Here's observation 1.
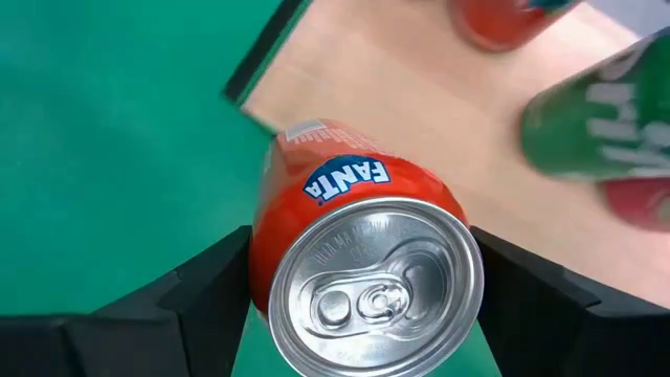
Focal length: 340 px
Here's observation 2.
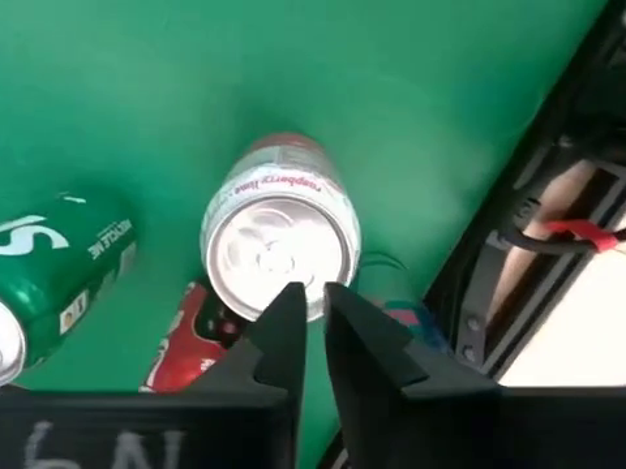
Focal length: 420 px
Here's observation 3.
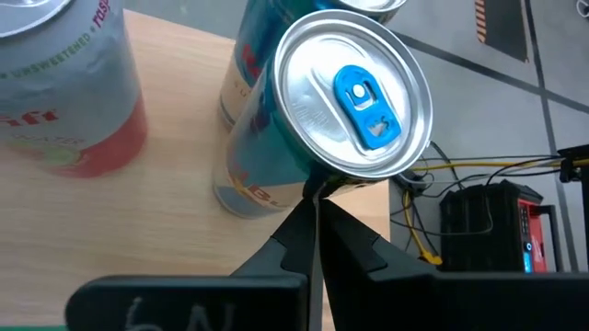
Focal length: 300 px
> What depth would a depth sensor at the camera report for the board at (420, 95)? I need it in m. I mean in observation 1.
0.238 m.
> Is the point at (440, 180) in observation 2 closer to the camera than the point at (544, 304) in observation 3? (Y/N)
N.
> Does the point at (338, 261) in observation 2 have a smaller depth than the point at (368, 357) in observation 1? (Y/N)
N.
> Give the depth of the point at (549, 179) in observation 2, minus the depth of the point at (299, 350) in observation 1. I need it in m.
0.173 m.
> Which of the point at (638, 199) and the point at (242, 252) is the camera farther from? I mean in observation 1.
The point at (638, 199).
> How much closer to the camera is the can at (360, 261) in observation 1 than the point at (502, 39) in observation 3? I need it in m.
2.080 m.
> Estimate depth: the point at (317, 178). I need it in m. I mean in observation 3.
0.090 m.
